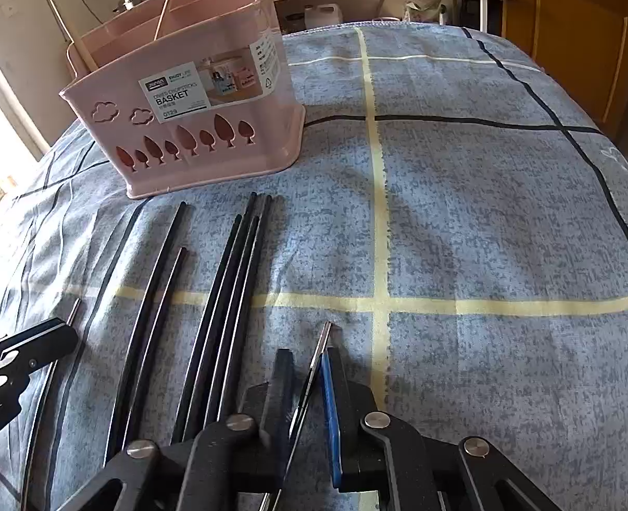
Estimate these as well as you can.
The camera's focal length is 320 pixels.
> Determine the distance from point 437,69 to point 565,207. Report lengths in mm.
207mm
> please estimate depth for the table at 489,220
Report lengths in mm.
148mm
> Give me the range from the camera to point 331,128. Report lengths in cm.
22.3cm
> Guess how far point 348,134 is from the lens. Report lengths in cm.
21.4cm
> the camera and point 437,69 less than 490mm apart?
yep
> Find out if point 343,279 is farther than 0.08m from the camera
yep
